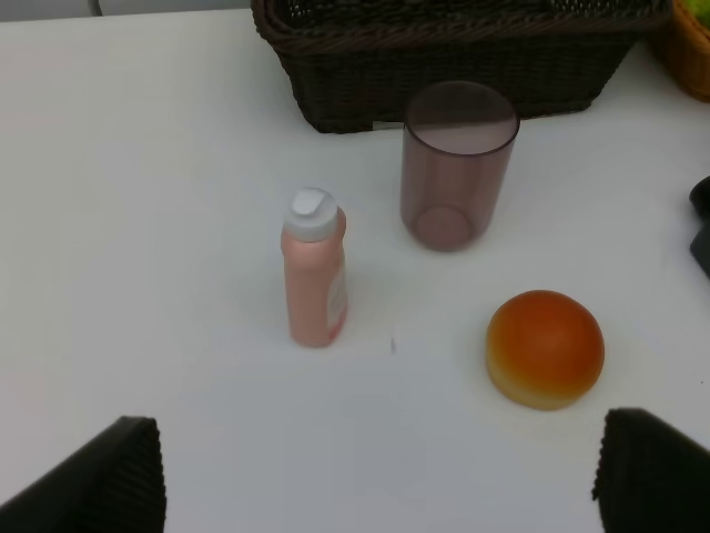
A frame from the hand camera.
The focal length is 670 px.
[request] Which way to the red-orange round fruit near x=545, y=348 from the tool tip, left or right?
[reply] Right.
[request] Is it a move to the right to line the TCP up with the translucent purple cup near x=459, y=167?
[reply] Yep.
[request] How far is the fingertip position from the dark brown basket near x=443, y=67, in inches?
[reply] 15.9 in.
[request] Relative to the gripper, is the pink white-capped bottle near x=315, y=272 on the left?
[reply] Yep.
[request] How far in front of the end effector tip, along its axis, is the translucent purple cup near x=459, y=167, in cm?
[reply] 27.6 cm.
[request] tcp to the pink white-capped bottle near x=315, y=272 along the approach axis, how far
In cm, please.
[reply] 22.2 cm.
